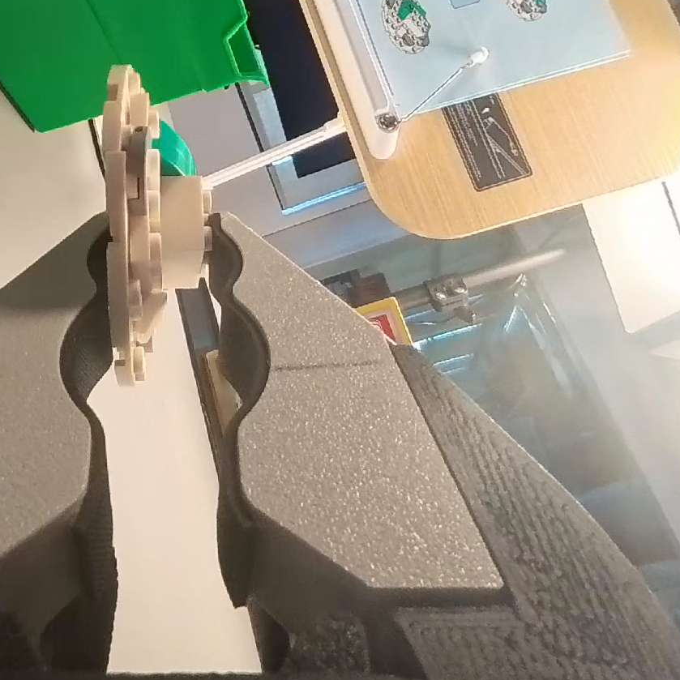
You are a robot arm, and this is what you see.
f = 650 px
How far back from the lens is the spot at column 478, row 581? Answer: roughly 73 millimeters
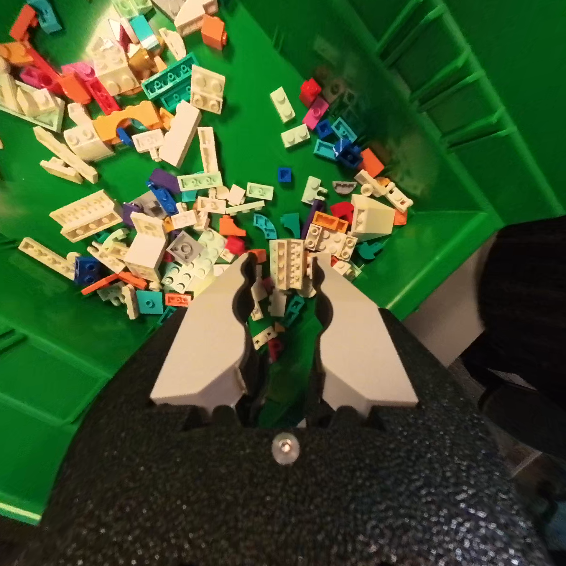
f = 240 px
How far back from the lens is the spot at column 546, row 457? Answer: roughly 1414 millimeters
